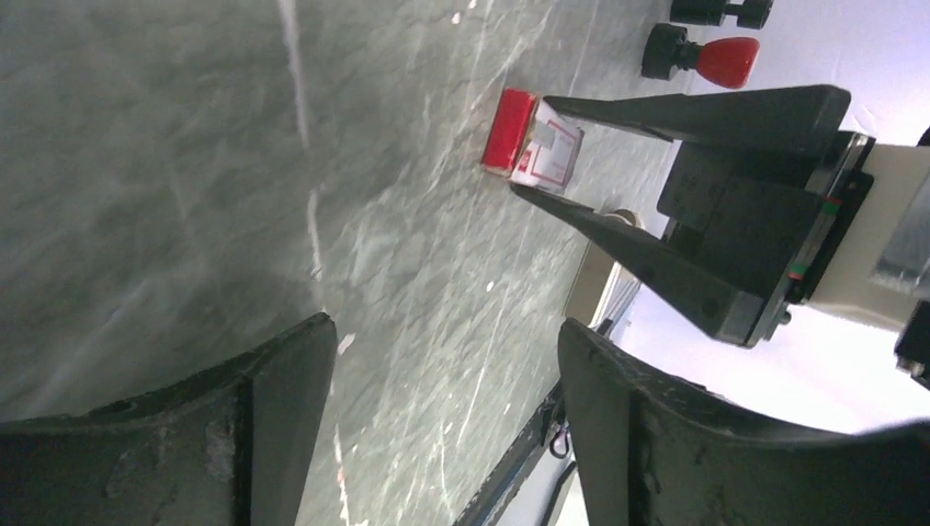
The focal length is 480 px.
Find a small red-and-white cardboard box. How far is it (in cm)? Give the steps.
Location: (534, 141)
Edge pixels: (522, 184), (545, 104)
Apparent size = sqrt((545 - 522)**2 + (184 - 104)**2) = 83 px
True size ~ 3.7 cm
Distance = focal length * true size / apparent size = 480 * 3.7 / 83 = 21.4 cm
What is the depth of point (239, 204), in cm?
11.8
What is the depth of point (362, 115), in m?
0.14
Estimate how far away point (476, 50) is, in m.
0.18
